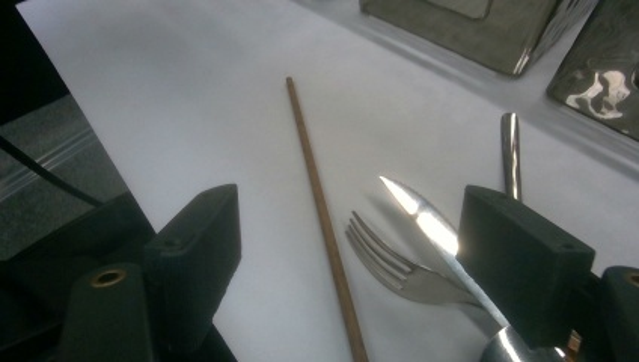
<question>is the surface at 205,204 more distant from the lens than the surface at 478,32</question>
<answer>No.</answer>
<question>is the surface at 574,207 more distant from the lens than the surface at 33,326</question>
<answer>No.</answer>
<question>is the surface at 302,145 more distant from the lens than the surface at 58,131</question>
<answer>No.</answer>
<question>Based on this photo, what's the distance between the surface at 574,207 and the surface at 478,32?</question>
<answer>The distance is about 12.7cm.</answer>
<question>Any idea how far the surface at 332,323 is from the surface at 205,204?</question>
<answer>Around 10.3cm.</answer>
<question>What is the true 3D distance from the surface at 302,145 to the surface at 33,326?</question>
<answer>22.5cm or so.</answer>
<question>Please report the distance between the lens and the surface at 332,323.</question>
<answer>Its depth is about 15.8cm.</answer>
